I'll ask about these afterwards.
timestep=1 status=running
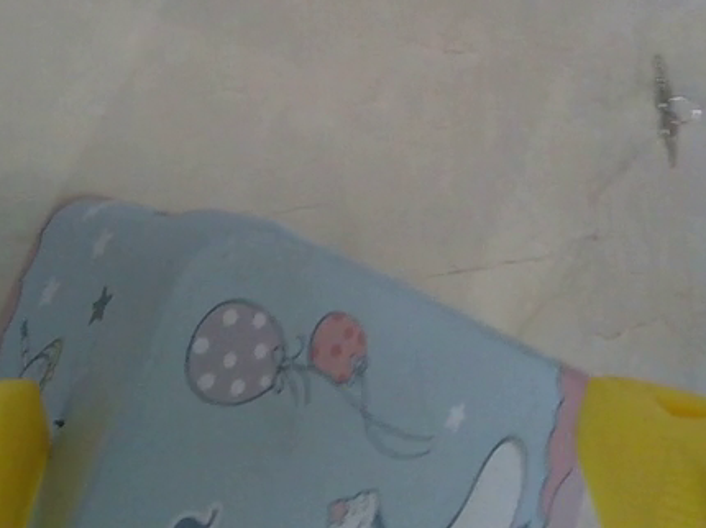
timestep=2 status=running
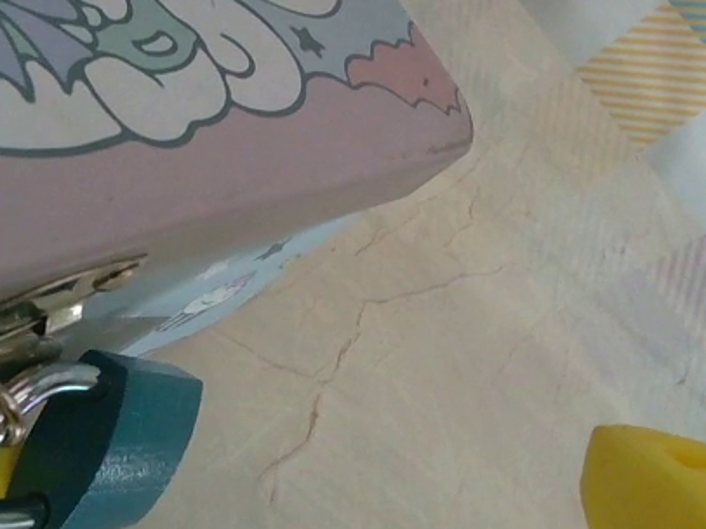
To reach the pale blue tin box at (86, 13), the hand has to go left.
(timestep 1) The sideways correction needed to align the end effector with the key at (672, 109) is nineteen centimetres to the right.
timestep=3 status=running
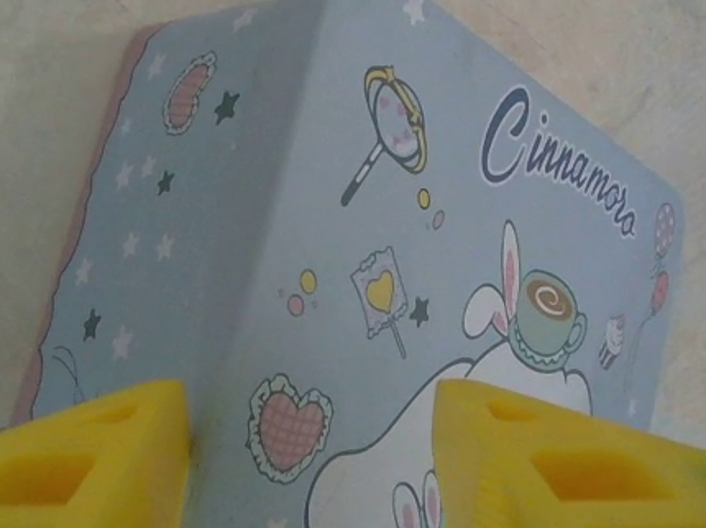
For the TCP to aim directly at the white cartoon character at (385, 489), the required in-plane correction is one centimetre to the right and four centimetres down.
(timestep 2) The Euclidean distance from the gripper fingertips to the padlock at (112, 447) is three centimetres.
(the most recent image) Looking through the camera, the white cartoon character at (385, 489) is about thirteen centimetres away.
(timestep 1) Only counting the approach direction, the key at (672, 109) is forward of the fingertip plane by twenty-five centimetres.
